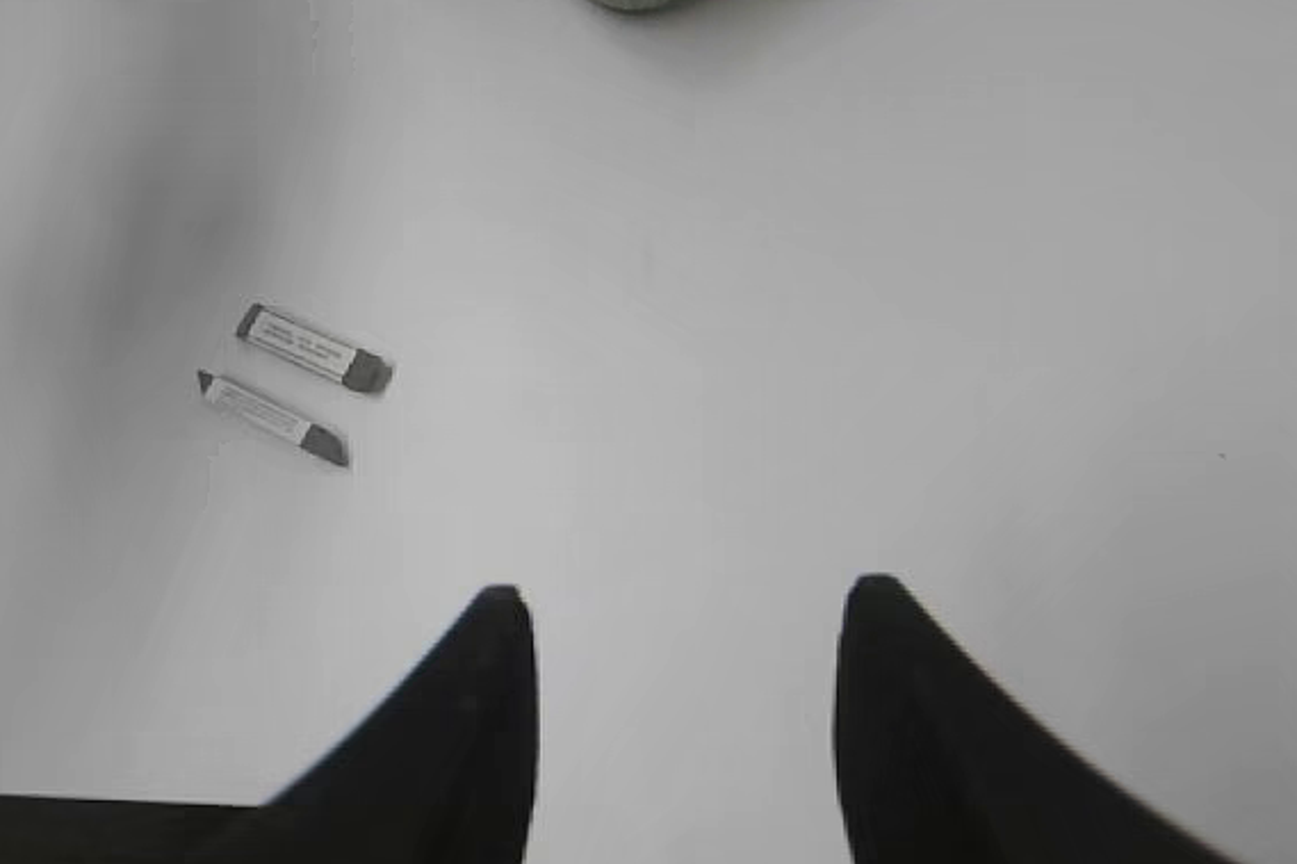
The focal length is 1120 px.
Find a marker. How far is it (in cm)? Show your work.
Position in the image: (226, 395)
Endpoints: (199, 382), (348, 456)
Size in the image = √((348 - 199)² + (456 - 382)²) = 166 px
Physical size ≈ 6.3 cm
Distance from the camera = focal length · physical size / size in the image = 1120 · 6.3 / 166 = 42.5 cm
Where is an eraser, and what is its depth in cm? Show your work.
Position in the image: (267, 327)
Endpoints: (246, 317), (388, 384)
Size in the image = √((388 - 246)² + (384 - 317)²) = 157 px
Physical size ≈ 6.3 cm
Distance from the camera = focal length · physical size / size in the image = 1120 · 6.3 / 157 = 44.9 cm
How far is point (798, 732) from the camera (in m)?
0.40
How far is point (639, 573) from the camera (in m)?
0.42
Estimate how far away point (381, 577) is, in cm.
42.5
